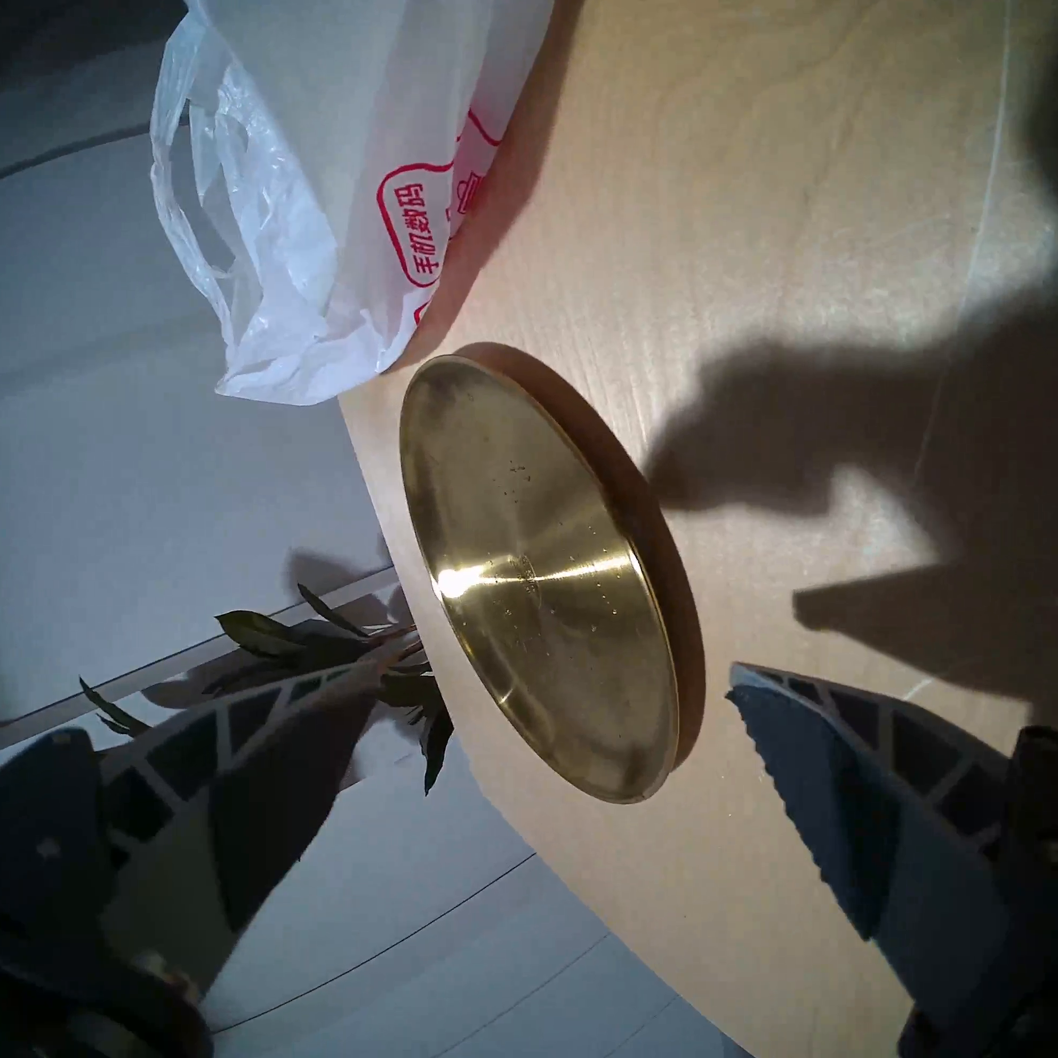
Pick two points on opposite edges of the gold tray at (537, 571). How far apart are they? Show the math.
Real size ≈ 20.8 cm
Opposite edges: (422, 365), (656, 790)
Size in pixels = √((656 - 422)² + (790 - 365)²) = 485 px
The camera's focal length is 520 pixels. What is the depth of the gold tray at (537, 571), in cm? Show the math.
Depth = focal length × real size / size in pixels = 520 × 20.8 / 485 = 22.3 cm
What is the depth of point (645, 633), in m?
0.19
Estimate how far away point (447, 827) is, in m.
1.70
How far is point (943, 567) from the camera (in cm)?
10.2
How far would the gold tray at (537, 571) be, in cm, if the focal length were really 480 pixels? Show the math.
Depth = focal length × real size / size in pixels = 480 × 20.8 / 485 = 20.6 cm
